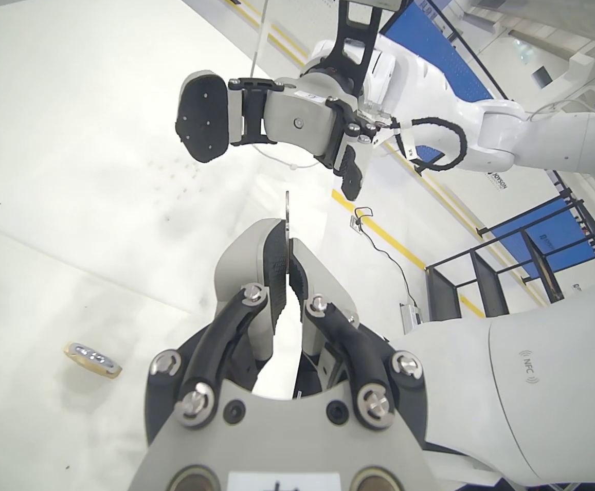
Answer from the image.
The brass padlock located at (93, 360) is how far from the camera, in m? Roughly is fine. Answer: 0.16 m
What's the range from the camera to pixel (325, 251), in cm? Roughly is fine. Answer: 155 cm
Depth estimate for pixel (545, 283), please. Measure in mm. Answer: 1378 mm
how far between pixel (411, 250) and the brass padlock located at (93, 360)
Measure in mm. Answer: 2356 mm
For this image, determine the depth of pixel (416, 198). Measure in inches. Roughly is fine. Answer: 112 in
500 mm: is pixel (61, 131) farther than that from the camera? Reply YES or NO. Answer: NO
